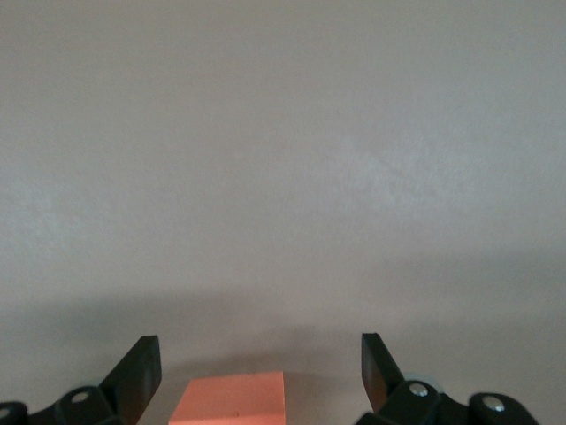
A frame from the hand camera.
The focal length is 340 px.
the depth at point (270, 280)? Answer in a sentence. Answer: That's 0.238m.
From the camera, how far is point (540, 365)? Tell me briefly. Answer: Roughly 0.241m.
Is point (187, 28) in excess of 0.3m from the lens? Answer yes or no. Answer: no
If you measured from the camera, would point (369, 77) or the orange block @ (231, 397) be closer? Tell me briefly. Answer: the orange block @ (231, 397)
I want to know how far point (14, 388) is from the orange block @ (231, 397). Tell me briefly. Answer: Roughly 0.153m in a straight line.
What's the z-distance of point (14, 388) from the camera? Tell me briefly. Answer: Looks like 0.226m.
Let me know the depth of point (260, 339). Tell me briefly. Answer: Roughly 0.234m.
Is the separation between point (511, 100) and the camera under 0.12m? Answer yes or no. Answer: no
